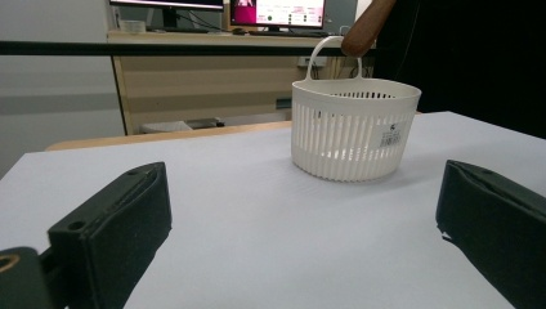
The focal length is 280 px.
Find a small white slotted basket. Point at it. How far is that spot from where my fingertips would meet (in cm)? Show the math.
Where the fingertips would meet: at (298, 170), depth ≈ 11.2 cm
Small white slotted basket: at (353, 112), depth ≈ 29.0 cm
Forward = object depth − fingertip depth = 29.0 − 11.2 = 17.8 cm
Right of the fingertips ≈ 7.4 cm
Down from the fingertips ≈ -5.0 cm
Distance = √(forward² + right² + down²) = √(17.8² + 7.4² + (-5.0)²) = 19.9 cm
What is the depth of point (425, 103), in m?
1.16
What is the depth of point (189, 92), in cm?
141.5
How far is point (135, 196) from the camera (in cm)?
7.0
